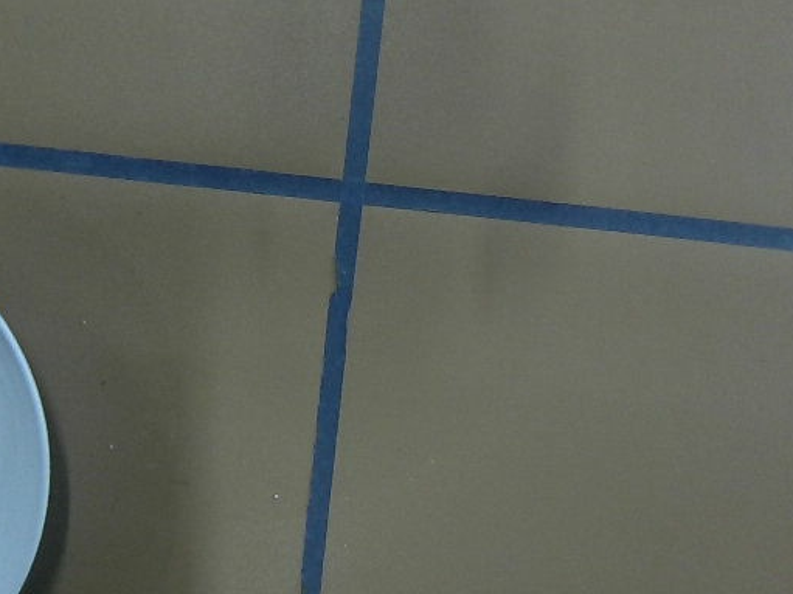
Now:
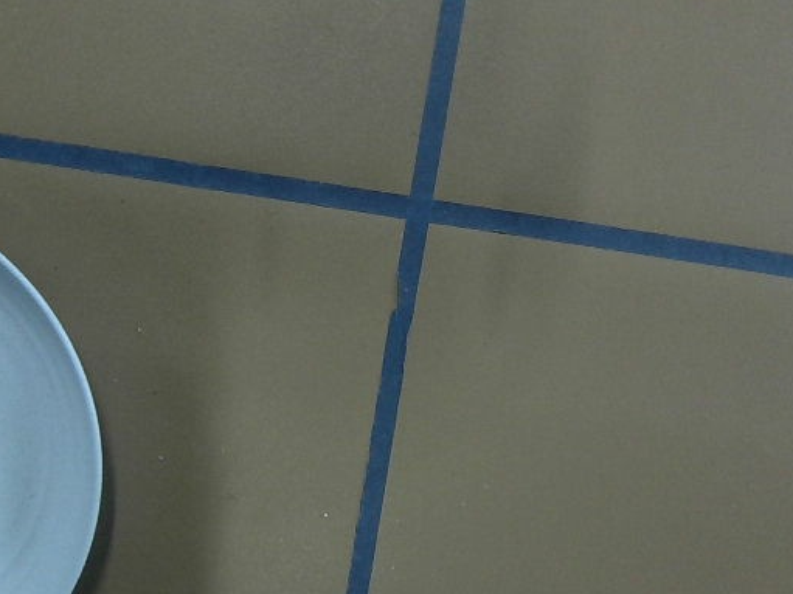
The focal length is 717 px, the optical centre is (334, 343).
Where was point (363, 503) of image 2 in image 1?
[313, 482]
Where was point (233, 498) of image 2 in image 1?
[185, 483]
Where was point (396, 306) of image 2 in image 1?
[335, 288]
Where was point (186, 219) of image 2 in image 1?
[125, 212]
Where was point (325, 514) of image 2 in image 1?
[275, 495]
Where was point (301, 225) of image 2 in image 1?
[238, 213]
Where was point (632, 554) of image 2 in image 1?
[579, 522]
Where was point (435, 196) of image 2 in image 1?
[367, 178]
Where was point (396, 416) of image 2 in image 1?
[340, 396]
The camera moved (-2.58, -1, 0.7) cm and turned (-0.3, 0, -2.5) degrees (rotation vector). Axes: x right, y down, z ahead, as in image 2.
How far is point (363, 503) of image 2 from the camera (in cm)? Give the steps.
Match in image 1: (313, 482)
Lens distortion: small
With the camera's turn undone = (313, 482) rotated by (0.3, 0, 2.5) degrees = (307, 477)
Disparity in x = 307 − 363 = -56 px
Pixels from centre = 307 − 334 = -27 px
Depth = (focal length × move right − pixels from centre × move ahead) / disparity = (717 × (-2.58) − (-27) × 0.7) / (-56) = (-1849.86 − (-18.9)) / (-56) = -1830.96 / (-56) = 32.7 cm
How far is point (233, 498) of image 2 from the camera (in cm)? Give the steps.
Match in image 1: (185, 483)
Lens distortion: small
With the camera's turn undone = (185, 483) rotated by (0.3, 0, 2.5) degrees = (179, 472)
Disparity in x = 179 − 233 = -54 px
Pixels from centre = 179 − 334 = -155 px
Depth = (focal length × move right − pixels from centre × move ahead) / disparity = (717 × (-2.58) − (-155) × 0.7) / (-54) = (-1849.86 − (-108.5)) / (-54) = -1741.36 / (-54) = 32.2 cm
